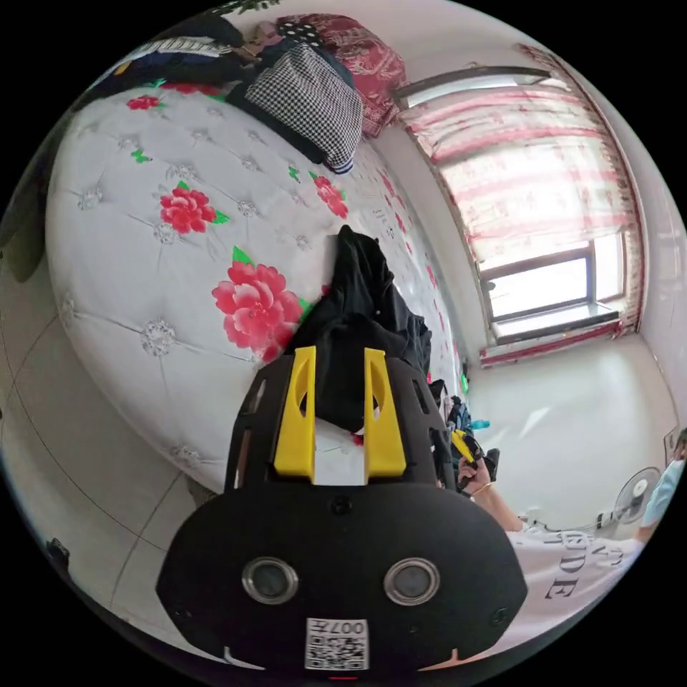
I'd like the distance from the camera to the black hoodie at column 365, row 308.
A: 14.0 inches
B: 4.6 inches
C: 8.0 inches
D: 2.6 inches
A

How far off is the surface at column 188, row 376 from the black hoodie at column 365, row 308?
A: 5.6 inches
B: 11.4 inches
B

For this photo, is the surface at column 179, row 257 or the surface at column 395, row 237 closer to the camera?
A: the surface at column 179, row 257
B: the surface at column 395, row 237
A

